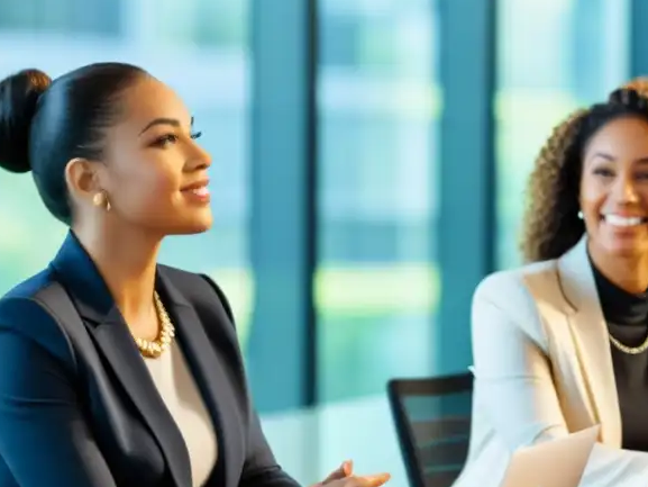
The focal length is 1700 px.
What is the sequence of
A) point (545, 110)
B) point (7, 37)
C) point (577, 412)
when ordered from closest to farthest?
1. point (577, 412)
2. point (7, 37)
3. point (545, 110)

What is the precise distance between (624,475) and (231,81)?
2.39 m

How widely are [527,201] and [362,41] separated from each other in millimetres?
2005

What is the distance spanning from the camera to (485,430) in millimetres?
3264

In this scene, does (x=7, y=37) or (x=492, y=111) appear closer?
(x=7, y=37)

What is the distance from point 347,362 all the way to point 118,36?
1.42 meters

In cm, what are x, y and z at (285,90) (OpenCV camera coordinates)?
(-11, -46, 510)

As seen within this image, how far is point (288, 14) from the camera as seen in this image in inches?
199

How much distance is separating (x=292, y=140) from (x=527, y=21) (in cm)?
152

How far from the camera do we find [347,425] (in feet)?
17.6

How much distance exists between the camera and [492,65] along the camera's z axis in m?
5.90

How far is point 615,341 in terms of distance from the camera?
3295 mm

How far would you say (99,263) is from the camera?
2.61 metres

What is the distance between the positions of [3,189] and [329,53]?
4.31ft

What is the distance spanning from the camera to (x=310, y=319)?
204 inches

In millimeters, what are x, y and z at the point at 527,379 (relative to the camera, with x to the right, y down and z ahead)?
(374, 250, 3131)

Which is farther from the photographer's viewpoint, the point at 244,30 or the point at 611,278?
the point at 244,30

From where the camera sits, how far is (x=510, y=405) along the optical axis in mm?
3118

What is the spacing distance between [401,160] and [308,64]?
746 mm

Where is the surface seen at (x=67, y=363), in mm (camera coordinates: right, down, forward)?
(-367, 172, 2440)

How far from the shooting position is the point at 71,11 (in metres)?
4.53

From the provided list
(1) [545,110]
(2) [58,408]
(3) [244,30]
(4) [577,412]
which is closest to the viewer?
(2) [58,408]
